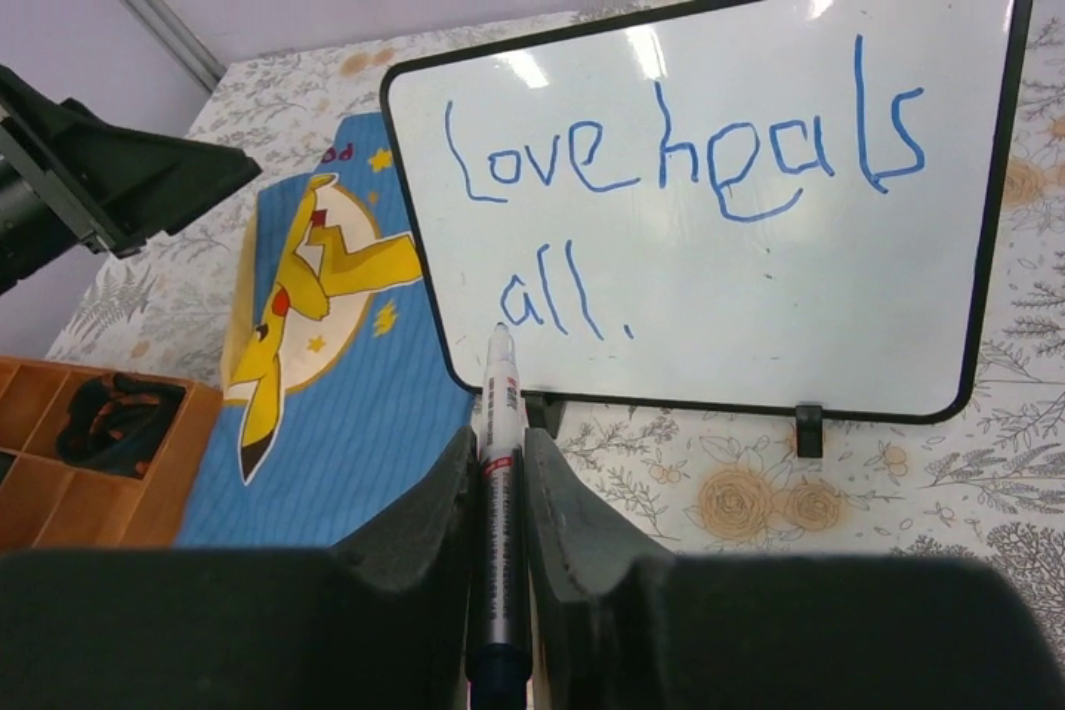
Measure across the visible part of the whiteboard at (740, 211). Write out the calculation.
Physical span ~ 29.5 cm
Edges: (410, 211), (996, 211)
Apparent span = 996 - 410 = 586 px
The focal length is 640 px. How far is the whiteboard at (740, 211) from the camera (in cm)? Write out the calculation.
Depth = focal length * physical span / apparent span = 640 * 29.5 / 586 = 32.2 cm
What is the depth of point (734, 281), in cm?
32.9
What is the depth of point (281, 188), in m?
0.629
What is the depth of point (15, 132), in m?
0.321
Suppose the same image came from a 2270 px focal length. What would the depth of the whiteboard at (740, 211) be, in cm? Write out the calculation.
Depth = focal length * physical span / apparent span = 2270 * 29.5 / 586 = 114.3 cm
